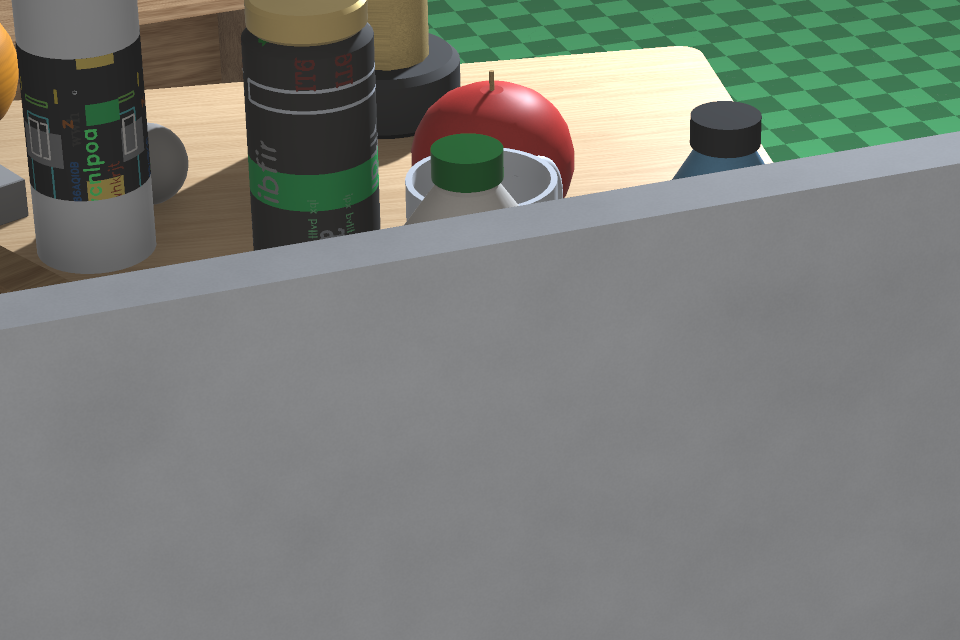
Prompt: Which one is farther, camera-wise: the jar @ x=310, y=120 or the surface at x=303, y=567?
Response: The jar @ x=310, y=120

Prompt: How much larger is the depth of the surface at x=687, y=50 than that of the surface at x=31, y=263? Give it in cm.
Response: About 26 cm

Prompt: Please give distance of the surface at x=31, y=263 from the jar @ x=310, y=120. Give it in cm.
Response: About 17 cm

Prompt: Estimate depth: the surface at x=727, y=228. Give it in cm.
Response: About 78 cm

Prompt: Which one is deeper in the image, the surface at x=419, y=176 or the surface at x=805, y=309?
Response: The surface at x=419, y=176

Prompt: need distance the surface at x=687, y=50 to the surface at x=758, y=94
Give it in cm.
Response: About 151 cm

